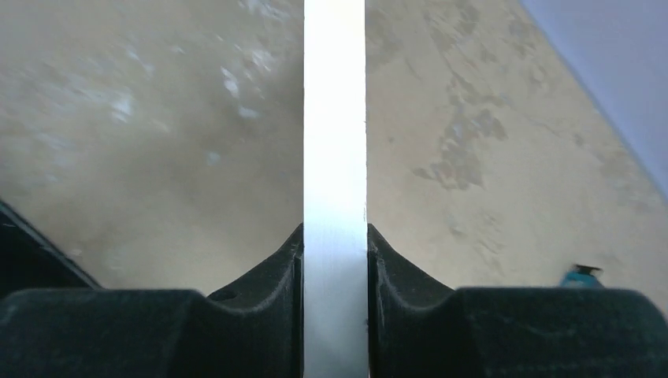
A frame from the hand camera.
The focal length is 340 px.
Any idea how far the spot at pixel [122, 281] is from the spot at pixel [247, 168] in centimeters? Leave out the unit. Answer: 18.5
From the camera, how far is the spot at pixel [39, 190] in centimeters? Leave out the unit. Answer: 35.5
Give me the range from the camera to the spot at pixel [137, 301]. Use centimeters. Leave out the unit. Answer: 3.3
What's the length of the vector from the spot at pixel [131, 36] to the spot at pixel [564, 261] in centimeters? Leave out the unit. Answer: 68.3
which one closer to camera, the spot at pixel [205, 25] or the spot at pixel [564, 261]? Answer: spot at pixel [205, 25]
Looking at this photo, what's the depth of the spot at pixel [247, 168] in centimeters? Leave out the unit. Answer: 41.4
Give me the depth of the spot at pixel [131, 36]. Use centimeters. Leave out the unit. Answer: 38.7
Not the pixel distance, the real one: how far is the spot at pixel [205, 25] from the spot at pixel [137, 301] in centimeters? Leave out the unit. Answer: 45.8
